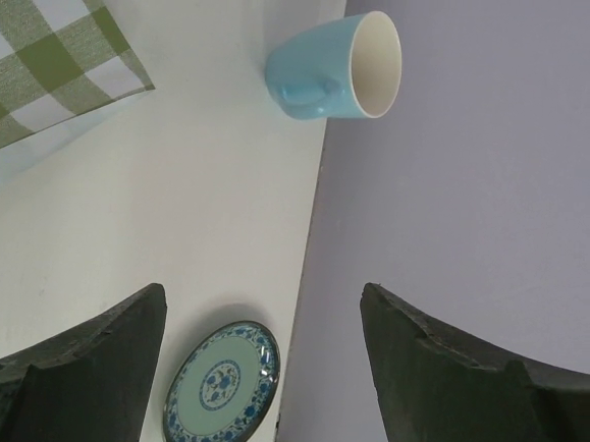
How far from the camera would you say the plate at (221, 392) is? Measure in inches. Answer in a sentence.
The plate at (221, 392) sits 16.2 inches from the camera.

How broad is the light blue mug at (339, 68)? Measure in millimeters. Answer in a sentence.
The light blue mug at (339, 68) is approximately 77 millimeters in width.

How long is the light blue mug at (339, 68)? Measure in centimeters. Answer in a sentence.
Along its longest axis, the light blue mug at (339, 68) measures 12.1 centimeters.

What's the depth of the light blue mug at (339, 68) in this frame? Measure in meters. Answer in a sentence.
Relative to the camera, the light blue mug at (339, 68) sits at a depth of 0.306 meters.

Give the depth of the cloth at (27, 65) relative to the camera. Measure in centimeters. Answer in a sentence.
The cloth at (27, 65) has a depth from the camera of 24.1 centimeters.

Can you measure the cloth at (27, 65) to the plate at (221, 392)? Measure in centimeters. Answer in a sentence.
The vector from the cloth at (27, 65) to the plate at (221, 392) has a length of 32.8 centimeters.

